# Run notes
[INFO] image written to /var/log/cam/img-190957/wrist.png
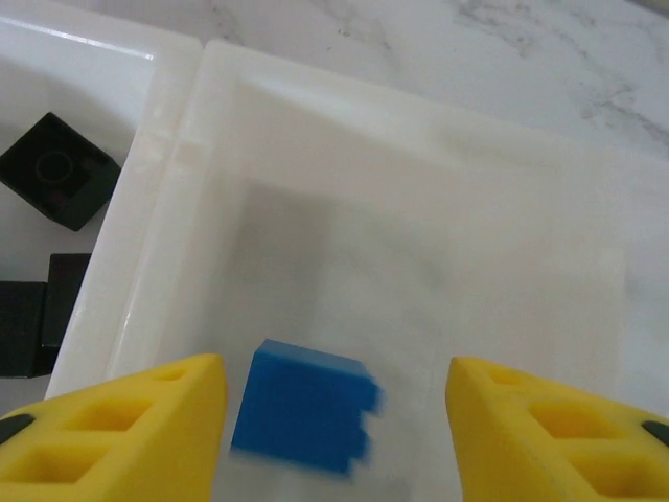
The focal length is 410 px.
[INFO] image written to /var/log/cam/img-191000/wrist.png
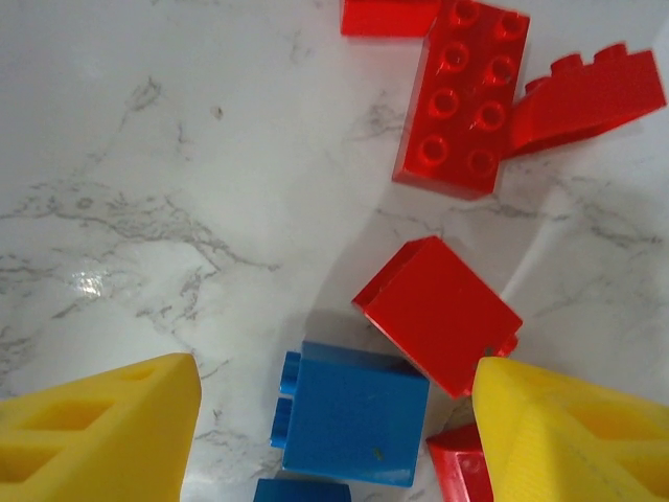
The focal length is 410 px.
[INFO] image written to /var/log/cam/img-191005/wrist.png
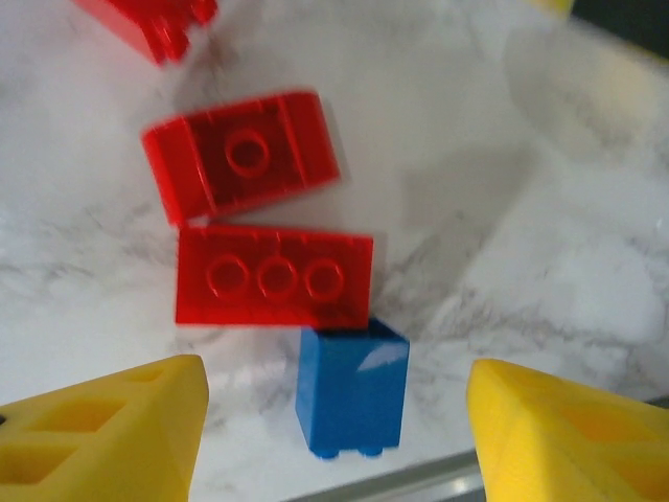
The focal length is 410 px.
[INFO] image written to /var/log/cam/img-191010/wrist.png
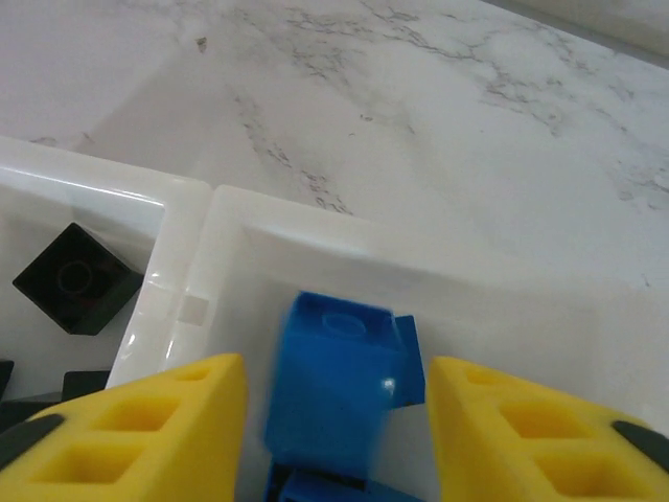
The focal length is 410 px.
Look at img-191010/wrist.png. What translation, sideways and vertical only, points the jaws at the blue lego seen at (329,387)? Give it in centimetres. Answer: left by 0.2 / down by 1.7
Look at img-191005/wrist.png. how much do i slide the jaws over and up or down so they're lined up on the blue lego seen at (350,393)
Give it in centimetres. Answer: right by 0.4 / down by 3.4
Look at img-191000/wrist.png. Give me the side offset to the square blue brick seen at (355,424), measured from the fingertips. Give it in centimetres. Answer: right by 0.5
